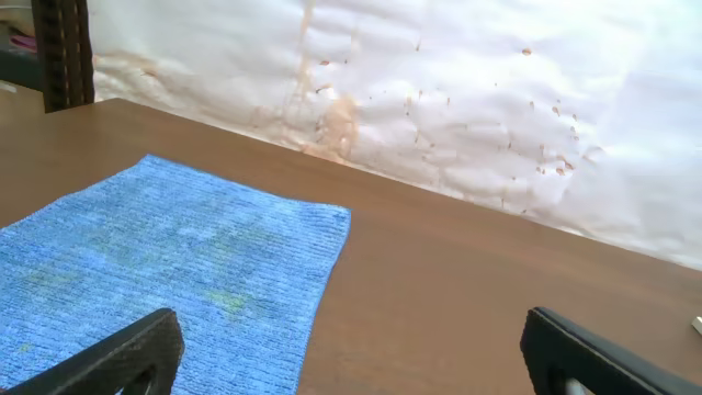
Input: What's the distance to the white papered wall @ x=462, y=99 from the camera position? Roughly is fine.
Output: Approx. 22 inches
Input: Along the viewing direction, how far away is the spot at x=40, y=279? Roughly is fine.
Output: Approx. 11 inches
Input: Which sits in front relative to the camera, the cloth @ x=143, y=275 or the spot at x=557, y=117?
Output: The cloth @ x=143, y=275
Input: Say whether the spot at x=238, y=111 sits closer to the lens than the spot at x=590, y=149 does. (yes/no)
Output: No
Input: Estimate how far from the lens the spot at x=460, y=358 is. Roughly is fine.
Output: Approx. 13 inches
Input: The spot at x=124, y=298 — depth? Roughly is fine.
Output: Approx. 11 inches
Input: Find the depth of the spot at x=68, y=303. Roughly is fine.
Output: Approx. 11 inches
